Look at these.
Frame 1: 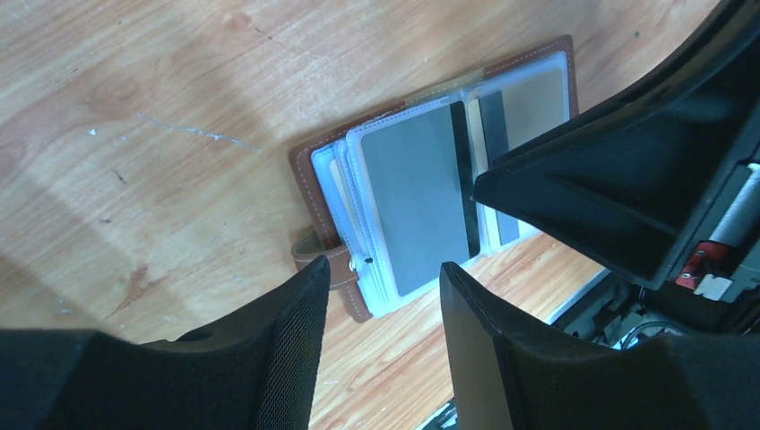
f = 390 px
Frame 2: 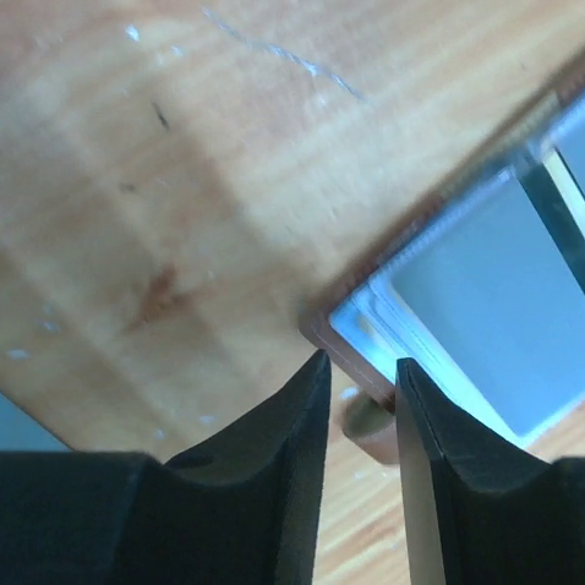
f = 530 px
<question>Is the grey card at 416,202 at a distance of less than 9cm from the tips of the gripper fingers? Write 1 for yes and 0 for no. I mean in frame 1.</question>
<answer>1</answer>
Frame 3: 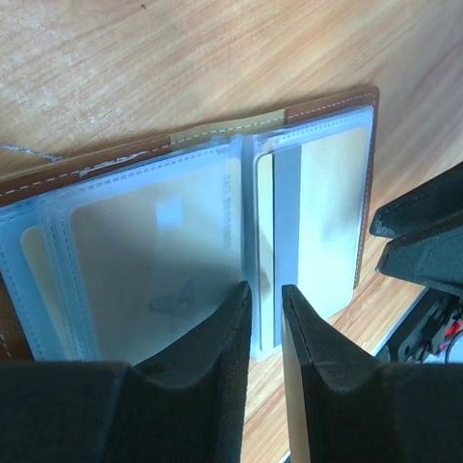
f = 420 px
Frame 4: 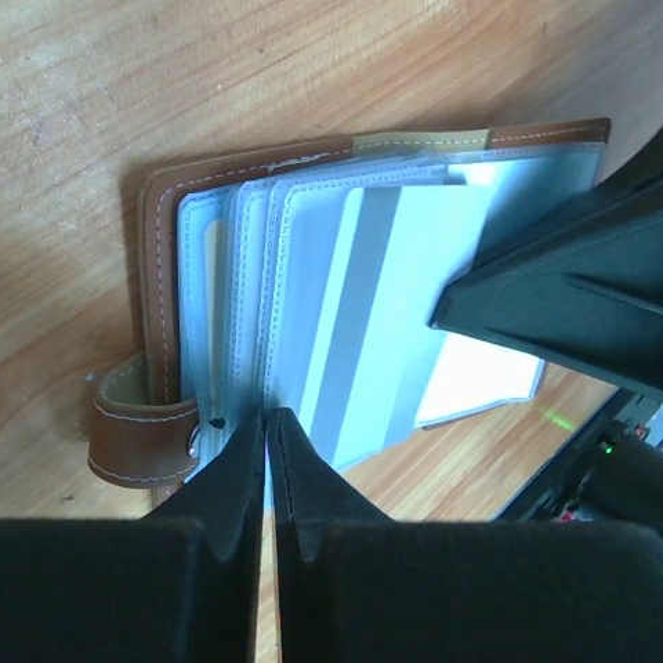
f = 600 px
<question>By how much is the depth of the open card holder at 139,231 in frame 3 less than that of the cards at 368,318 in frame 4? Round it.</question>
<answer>4cm</answer>
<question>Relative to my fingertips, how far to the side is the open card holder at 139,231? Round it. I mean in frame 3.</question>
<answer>3cm to the left</answer>
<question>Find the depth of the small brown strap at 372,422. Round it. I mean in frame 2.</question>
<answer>19cm</answer>
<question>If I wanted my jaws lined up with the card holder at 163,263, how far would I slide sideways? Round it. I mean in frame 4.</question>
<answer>2cm to the left</answer>
